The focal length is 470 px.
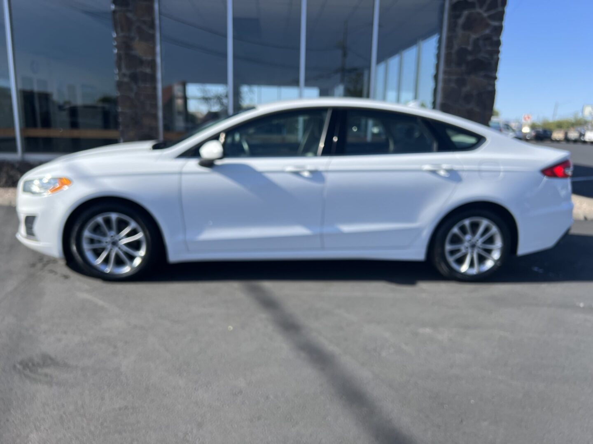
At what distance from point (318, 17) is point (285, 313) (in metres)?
7.23

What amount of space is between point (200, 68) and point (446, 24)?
465cm

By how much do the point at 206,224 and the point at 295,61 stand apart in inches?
244

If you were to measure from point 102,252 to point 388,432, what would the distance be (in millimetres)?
2877

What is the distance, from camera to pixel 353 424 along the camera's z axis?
7.61 feet

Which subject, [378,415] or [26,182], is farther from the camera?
[26,182]

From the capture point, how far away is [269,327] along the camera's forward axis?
3318 millimetres

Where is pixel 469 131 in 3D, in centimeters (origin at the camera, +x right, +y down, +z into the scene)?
(157, -82, 425)

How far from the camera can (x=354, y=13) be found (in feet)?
29.8

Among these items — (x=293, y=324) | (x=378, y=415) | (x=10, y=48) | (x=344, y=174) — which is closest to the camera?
(x=378, y=415)

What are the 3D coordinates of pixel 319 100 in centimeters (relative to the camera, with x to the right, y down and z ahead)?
(21, -111, 428)

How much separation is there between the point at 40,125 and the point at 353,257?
25.1ft

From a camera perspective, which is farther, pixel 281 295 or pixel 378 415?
pixel 281 295

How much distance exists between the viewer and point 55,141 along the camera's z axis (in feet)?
30.0

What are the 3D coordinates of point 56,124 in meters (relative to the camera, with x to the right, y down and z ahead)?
(-4.72, -1.92, 9.22)

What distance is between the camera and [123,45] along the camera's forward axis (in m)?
8.05

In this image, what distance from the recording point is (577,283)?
4371mm

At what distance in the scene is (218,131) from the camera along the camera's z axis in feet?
13.2

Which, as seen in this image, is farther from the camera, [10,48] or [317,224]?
[10,48]

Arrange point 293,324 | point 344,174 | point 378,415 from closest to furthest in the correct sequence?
point 378,415 → point 293,324 → point 344,174

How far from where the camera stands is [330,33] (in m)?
9.52

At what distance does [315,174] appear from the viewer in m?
4.01

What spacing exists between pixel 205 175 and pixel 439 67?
6.23 metres
